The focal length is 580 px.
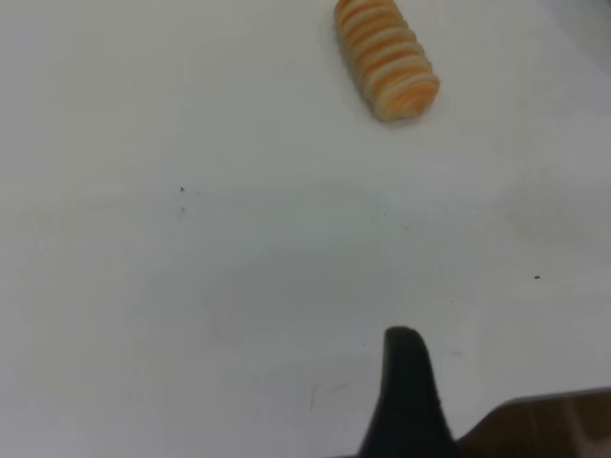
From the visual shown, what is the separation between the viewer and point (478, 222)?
47.5cm

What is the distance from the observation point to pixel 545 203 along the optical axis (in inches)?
18.93

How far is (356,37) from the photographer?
1.738ft

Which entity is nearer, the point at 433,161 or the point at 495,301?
the point at 495,301

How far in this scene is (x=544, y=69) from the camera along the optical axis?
547 millimetres

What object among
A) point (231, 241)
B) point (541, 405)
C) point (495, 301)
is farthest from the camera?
point (231, 241)

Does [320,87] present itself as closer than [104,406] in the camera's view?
No

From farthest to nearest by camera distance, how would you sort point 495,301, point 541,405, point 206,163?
point 206,163, point 495,301, point 541,405

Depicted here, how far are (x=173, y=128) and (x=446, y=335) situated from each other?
0.301m

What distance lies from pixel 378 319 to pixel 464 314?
0.064 metres

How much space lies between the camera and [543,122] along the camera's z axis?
0.518m

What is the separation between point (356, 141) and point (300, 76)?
3.65 inches

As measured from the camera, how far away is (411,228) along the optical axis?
475mm

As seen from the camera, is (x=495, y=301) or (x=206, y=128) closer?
(x=495, y=301)

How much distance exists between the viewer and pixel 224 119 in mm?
536

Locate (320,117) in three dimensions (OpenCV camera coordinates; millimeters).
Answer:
(7, -108, 532)

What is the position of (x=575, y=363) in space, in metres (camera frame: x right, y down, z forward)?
(0.187, 0.091, 0.421)

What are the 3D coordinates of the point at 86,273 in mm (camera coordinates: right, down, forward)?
(-180, 30, 470)

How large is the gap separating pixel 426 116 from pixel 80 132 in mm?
313

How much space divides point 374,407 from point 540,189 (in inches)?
17.19

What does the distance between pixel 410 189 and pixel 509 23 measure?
217 millimetres

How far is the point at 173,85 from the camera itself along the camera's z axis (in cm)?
55.8

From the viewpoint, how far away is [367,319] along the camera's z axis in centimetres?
44.1
